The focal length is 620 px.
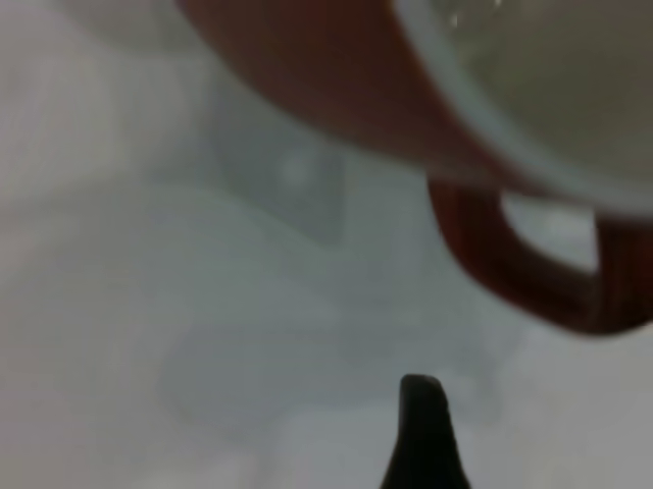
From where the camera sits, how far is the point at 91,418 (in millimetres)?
171

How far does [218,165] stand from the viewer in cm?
15.5

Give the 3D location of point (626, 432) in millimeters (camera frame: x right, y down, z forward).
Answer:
(130, 78, 266)

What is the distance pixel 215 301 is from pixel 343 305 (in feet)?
0.128

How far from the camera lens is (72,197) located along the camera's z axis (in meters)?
0.146

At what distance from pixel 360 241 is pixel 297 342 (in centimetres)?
3.6

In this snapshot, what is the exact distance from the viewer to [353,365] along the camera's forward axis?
0.197 meters

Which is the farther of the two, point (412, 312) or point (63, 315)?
point (412, 312)

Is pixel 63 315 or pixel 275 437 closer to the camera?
pixel 63 315

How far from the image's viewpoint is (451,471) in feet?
0.302

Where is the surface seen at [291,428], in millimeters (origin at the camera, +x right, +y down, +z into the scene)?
(-9, 57, 199)

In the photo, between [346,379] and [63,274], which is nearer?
[63,274]

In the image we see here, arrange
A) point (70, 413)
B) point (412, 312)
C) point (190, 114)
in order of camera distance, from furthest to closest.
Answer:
point (412, 312) > point (70, 413) > point (190, 114)

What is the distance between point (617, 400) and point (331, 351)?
137 millimetres

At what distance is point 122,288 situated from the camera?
0.523 ft

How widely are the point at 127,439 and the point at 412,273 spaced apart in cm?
9.7

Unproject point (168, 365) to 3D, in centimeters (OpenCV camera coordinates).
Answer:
(-4.2, 3.2, 17.3)

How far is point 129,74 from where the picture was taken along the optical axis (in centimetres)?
13.9

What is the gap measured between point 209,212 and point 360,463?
4.33 inches

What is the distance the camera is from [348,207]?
0.173 m

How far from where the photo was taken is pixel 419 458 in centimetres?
9.5

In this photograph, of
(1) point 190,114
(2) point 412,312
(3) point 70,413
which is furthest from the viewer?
(2) point 412,312
